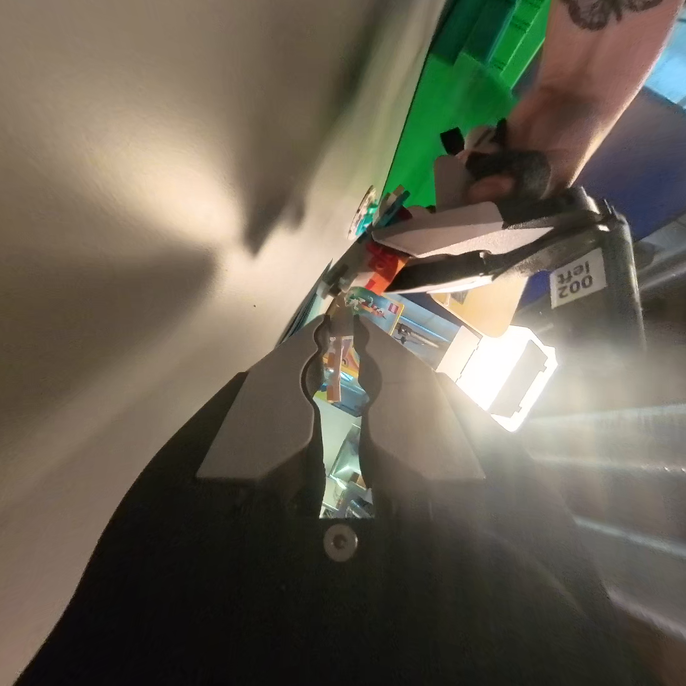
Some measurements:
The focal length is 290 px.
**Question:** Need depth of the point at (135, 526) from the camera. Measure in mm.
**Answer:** 56 mm.

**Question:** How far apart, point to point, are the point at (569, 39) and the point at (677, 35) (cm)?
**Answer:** 302.5 cm.

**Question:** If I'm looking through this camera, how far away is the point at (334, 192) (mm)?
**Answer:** 192 mm.

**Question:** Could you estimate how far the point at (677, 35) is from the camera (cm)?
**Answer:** 175.7 cm.

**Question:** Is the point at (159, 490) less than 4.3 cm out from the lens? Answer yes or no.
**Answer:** No.

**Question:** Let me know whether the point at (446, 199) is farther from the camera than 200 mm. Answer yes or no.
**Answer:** No.

